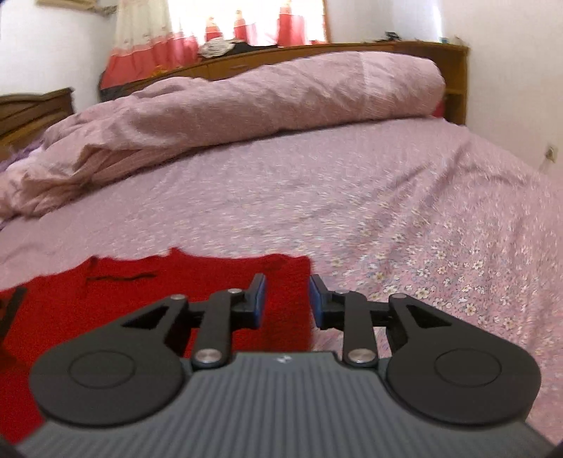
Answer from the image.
Please tell me the depth of pixel <180, 204> as seen from the camera.
(A) 23.0 cm
(B) 41.1 cm
Answer:
B
Could you estimate how far the floral sheet at <440, 229> is from the camera?
(A) 37.7 cm
(B) 25.1 cm
Answer:
B
From the camera's point of view, how much farther is pixel <239, 18> than pixel <406, 339>?
(A) 58.2 cm
(B) 194.5 cm
(C) 106.4 cm
Answer:
B
What's the depth of pixel <250, 118> in this frame?
(A) 27.7 cm
(B) 13.4 cm
(C) 6.4 cm
(D) 57.6 cm
Answer:
D
What's the distance to pixel <385, 23> from the camera position?
(A) 104.2 cm
(B) 200.9 cm
Answer:
B
